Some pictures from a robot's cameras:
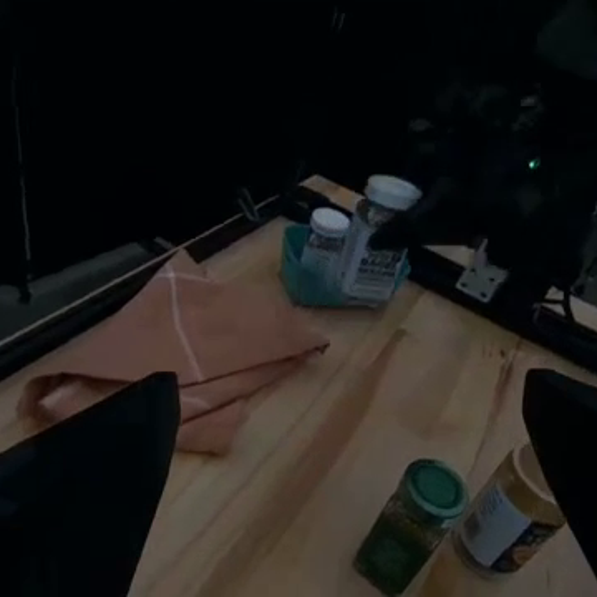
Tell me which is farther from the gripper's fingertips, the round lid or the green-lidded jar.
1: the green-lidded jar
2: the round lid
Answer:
2
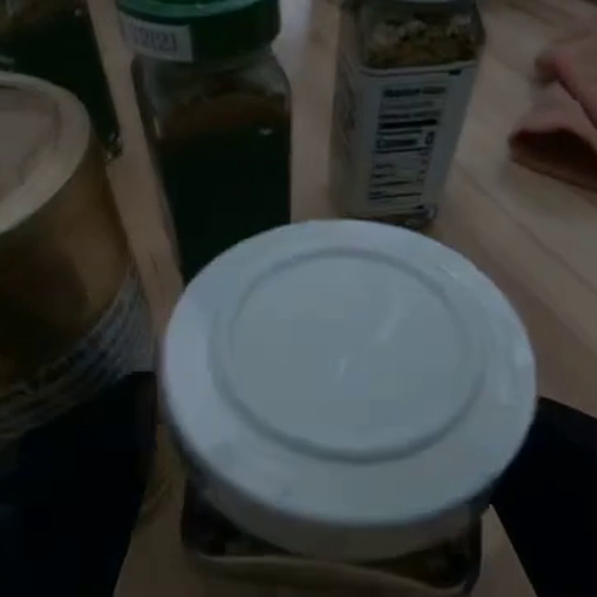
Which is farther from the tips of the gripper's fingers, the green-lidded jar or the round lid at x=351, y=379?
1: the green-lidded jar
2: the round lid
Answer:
1
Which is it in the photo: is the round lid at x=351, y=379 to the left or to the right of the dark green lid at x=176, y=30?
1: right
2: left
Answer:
1
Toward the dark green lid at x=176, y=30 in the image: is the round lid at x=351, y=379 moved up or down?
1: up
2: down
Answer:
1
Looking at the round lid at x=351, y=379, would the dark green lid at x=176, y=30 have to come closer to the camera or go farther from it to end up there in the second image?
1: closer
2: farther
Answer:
1
